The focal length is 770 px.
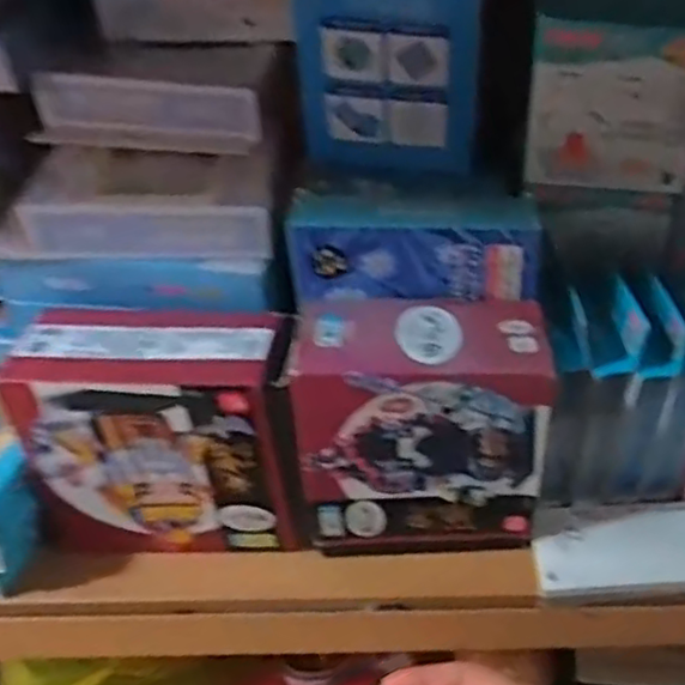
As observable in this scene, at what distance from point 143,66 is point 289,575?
1.242 ft

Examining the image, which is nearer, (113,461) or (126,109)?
(113,461)

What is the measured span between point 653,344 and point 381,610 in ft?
0.794

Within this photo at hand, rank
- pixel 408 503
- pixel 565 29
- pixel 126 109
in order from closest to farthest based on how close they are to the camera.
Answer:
pixel 565 29, pixel 408 503, pixel 126 109

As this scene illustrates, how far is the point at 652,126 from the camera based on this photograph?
0.455m

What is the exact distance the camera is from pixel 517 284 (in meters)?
0.452

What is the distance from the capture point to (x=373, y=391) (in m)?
0.415

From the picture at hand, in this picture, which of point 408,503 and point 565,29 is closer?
point 565,29

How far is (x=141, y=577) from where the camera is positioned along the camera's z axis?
20.38 inches

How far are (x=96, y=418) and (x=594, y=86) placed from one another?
13.50 inches

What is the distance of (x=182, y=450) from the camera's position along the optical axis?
0.466 m

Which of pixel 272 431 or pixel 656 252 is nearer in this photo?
pixel 272 431

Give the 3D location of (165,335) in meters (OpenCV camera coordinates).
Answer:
(-0.096, -0.001, 0.469)

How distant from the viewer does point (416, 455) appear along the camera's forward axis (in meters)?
0.446

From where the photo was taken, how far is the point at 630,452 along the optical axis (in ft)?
1.670

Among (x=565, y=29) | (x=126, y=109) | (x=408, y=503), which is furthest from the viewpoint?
(x=126, y=109)

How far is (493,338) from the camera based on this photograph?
426 mm

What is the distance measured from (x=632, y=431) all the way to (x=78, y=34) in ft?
1.496

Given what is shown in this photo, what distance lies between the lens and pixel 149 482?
483mm

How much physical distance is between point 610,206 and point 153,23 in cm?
34.1

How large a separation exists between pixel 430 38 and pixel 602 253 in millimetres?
178

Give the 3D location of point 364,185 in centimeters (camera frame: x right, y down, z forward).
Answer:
(1.8, -10.4, 53.5)

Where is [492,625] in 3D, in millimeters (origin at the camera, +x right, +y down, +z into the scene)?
(96, 183, 471)
